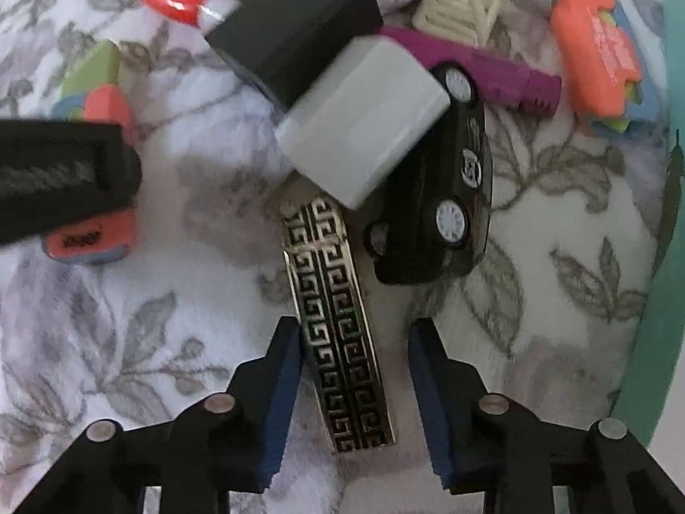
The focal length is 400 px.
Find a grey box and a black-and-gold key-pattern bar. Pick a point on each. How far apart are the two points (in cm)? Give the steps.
Grey box: at (367, 118), depth ≈ 10.1 cm
Black-and-gold key-pattern bar: at (338, 324), depth ≈ 11.3 cm
Gap across the image ≈ 5.6 cm
Depth gap = 11.3 - 10.1 = 1.2 cm
Total distance = √(gap across the image² + depth gap²) = √(5.6² + 1.2²) = 5.7 cm
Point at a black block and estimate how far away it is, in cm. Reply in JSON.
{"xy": [299, 30], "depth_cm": 11.7}
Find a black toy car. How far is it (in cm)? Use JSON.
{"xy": [443, 200], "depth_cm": 9.9}
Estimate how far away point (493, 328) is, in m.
0.12
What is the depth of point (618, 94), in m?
0.12
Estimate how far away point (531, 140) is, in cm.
13.7
